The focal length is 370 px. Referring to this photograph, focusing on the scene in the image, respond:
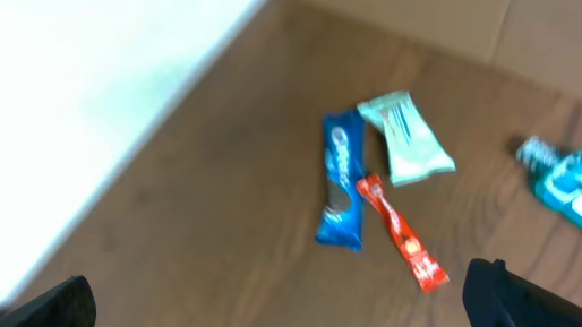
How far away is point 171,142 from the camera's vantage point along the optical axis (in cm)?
64.1

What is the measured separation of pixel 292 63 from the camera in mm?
646

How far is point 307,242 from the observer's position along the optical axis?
0.513 m

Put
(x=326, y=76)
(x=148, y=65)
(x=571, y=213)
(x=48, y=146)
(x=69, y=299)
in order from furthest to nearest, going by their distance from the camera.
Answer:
1. (x=326, y=76)
2. (x=148, y=65)
3. (x=48, y=146)
4. (x=571, y=213)
5. (x=69, y=299)

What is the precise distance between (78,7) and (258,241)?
0.392 m

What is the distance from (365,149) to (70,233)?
0.513 m

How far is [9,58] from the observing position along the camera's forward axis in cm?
41.5

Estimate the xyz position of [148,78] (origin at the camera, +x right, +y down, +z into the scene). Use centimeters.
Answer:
(-23.2, -13.8, 58.5)

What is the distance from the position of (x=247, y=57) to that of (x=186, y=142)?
19.5cm

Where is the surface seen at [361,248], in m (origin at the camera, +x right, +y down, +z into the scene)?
(0.093, 0.113, 0.494)

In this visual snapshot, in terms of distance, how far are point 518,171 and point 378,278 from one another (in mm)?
226

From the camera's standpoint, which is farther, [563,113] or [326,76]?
[326,76]

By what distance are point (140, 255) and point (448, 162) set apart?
474mm

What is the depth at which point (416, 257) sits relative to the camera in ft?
1.547

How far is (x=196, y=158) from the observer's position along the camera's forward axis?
614 millimetres

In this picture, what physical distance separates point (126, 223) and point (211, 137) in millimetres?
202

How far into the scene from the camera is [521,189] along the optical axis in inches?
18.78

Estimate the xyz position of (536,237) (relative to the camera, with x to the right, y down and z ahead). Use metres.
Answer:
(0.291, 0.088, 0.452)

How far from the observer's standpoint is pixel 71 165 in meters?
0.548

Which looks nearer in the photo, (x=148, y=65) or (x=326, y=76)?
(x=148, y=65)

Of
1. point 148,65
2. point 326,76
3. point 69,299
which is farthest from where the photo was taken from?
point 326,76

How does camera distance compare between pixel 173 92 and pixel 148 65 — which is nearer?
pixel 148 65

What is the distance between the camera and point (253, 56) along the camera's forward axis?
2.215ft
